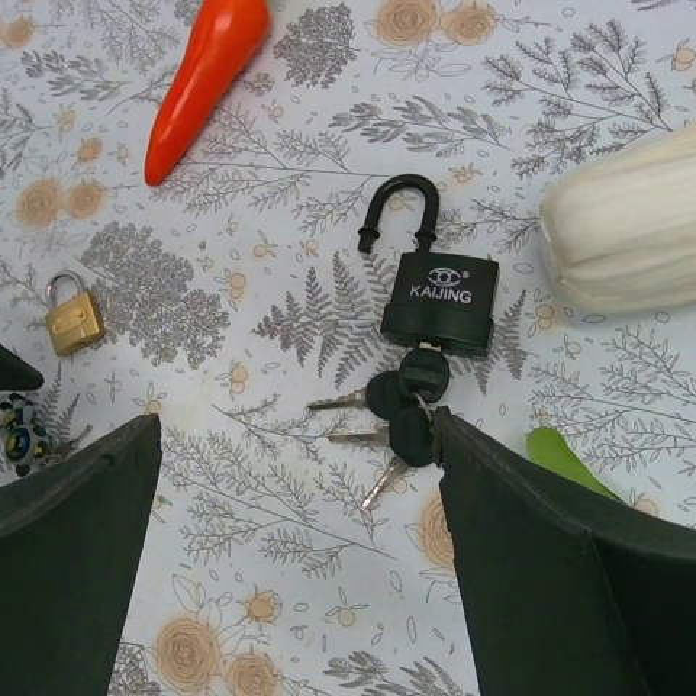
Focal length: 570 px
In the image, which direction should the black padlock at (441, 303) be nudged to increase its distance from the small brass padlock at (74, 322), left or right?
right
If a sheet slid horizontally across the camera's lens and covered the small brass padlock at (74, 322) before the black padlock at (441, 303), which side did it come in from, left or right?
left
